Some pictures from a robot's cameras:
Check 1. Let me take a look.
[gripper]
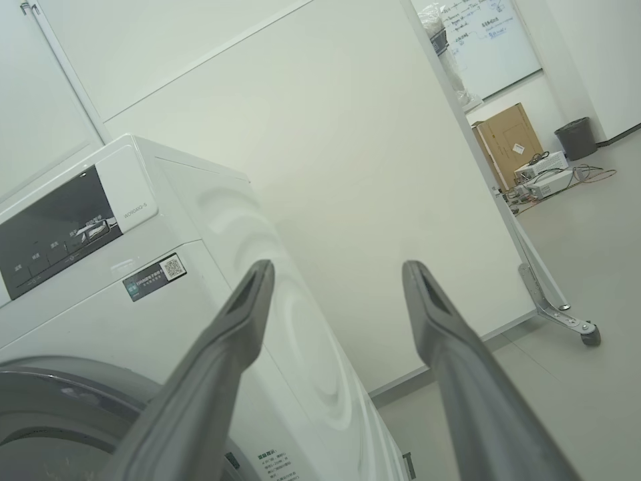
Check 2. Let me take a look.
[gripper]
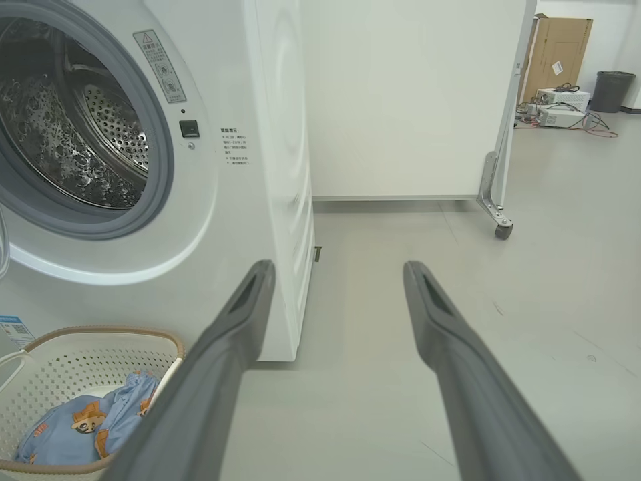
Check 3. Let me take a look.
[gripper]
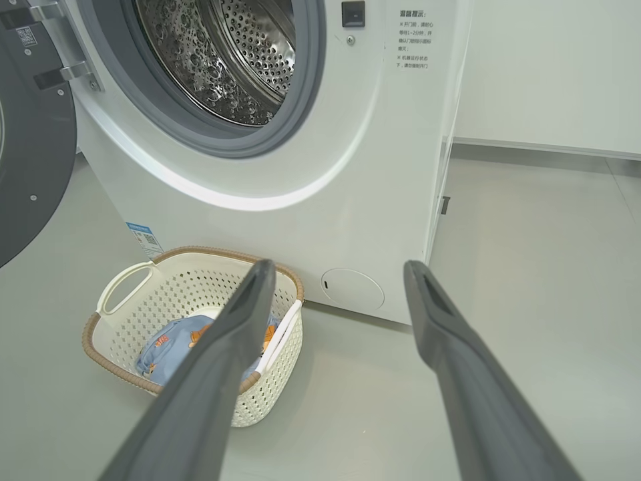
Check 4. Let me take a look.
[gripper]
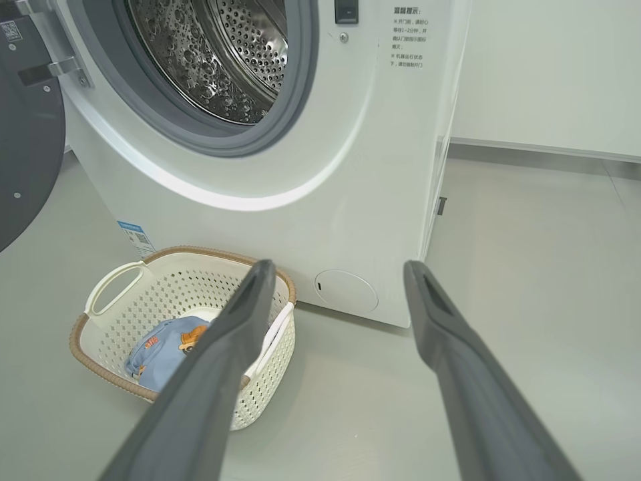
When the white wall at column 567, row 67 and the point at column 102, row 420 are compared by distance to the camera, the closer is the point at column 102, row 420.
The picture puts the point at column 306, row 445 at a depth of 0.420 m.
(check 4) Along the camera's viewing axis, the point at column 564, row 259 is 0.635 m out.
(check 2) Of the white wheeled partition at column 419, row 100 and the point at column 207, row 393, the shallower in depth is the point at column 207, row 393.
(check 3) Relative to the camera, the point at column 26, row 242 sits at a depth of 0.451 m.
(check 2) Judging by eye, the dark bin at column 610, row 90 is 2.391 m from the camera.
